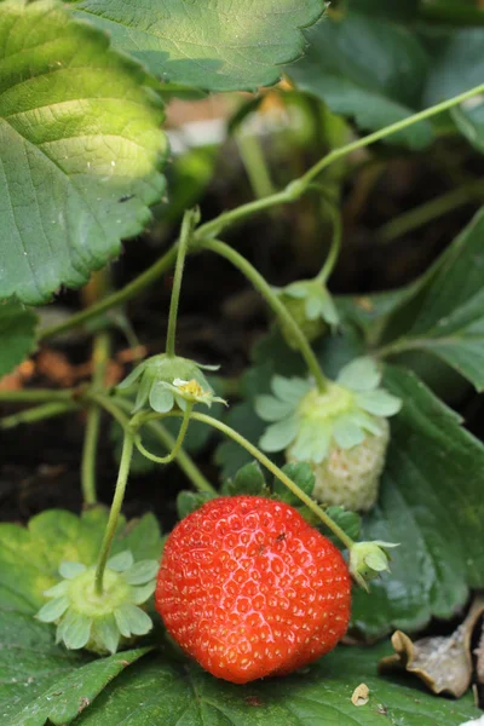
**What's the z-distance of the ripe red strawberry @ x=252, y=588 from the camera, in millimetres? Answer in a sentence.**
The ripe red strawberry @ x=252, y=588 appears at a camera distance of 214 millimetres.

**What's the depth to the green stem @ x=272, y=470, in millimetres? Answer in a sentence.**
The range from the camera to the green stem @ x=272, y=470 is 220 millimetres.

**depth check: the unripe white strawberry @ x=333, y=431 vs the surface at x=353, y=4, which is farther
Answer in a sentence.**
Of the unripe white strawberry @ x=333, y=431 and the surface at x=353, y=4, the one farther from the camera is the surface at x=353, y=4.

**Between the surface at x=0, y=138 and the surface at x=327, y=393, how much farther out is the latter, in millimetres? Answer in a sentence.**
Behind the surface at x=0, y=138, at a greater camera distance, sits the surface at x=327, y=393, by 33 millimetres.

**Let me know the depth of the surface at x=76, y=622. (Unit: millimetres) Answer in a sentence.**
The depth of the surface at x=76, y=622 is 221 millimetres.

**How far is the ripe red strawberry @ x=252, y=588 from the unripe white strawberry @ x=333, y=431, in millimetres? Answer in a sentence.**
The real-world distance between the ripe red strawberry @ x=252, y=588 and the unripe white strawberry @ x=333, y=431 is approximately 44 millimetres.

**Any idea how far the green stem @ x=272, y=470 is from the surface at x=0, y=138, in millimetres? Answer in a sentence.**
Measured in 3D, the distance from the green stem @ x=272, y=470 to the surface at x=0, y=138 is 67 millimetres.

